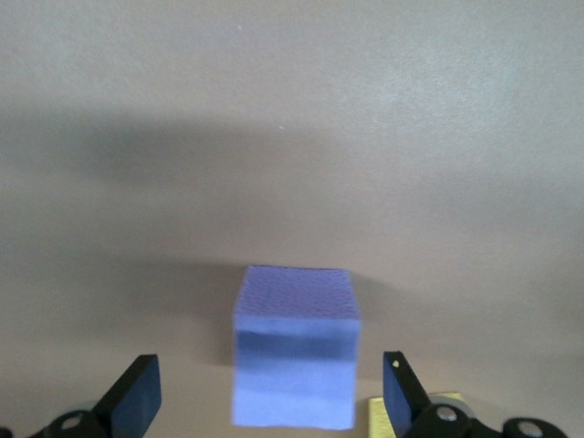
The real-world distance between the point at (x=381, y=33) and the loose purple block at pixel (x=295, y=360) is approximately 17 centimetres.
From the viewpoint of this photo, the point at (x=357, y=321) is 18 centimetres away.
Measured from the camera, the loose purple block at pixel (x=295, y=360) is 18 centimetres away.
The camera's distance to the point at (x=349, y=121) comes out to 20 centimetres.
